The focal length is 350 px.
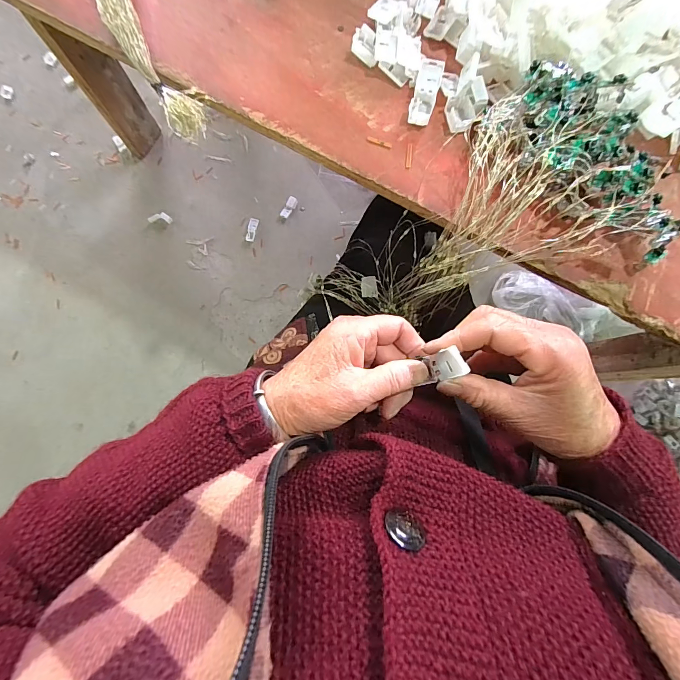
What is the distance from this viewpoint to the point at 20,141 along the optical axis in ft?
2.837

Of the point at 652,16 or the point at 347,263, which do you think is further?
the point at 347,263

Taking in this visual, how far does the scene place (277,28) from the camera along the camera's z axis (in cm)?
31.0

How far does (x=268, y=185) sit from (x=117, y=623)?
0.876 m

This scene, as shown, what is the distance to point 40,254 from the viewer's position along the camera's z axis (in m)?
0.818

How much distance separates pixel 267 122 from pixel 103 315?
0.715 metres

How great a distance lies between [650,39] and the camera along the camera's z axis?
28.4 centimetres

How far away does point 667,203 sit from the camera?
0.299 m

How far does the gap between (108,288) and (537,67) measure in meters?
0.873

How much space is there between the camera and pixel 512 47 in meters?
0.276

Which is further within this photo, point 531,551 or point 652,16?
point 652,16

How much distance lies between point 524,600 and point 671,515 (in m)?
0.139

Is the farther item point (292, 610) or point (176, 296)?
point (176, 296)

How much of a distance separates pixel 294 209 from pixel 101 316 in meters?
0.509

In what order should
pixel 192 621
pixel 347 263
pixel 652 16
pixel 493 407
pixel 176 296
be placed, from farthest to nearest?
pixel 176 296 > pixel 347 263 > pixel 652 16 > pixel 493 407 > pixel 192 621

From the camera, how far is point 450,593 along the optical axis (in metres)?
0.148

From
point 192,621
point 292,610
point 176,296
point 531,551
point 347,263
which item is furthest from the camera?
point 176,296

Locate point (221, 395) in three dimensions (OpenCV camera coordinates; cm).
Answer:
(-7.5, 3.5, 22.5)

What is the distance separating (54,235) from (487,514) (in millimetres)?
1030

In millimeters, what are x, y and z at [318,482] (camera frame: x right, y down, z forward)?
(-12, 83, 206)

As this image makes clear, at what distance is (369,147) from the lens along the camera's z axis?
292 millimetres

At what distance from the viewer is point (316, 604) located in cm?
14.6

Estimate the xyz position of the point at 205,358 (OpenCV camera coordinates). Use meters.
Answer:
(-0.299, 0.042, 0.791)
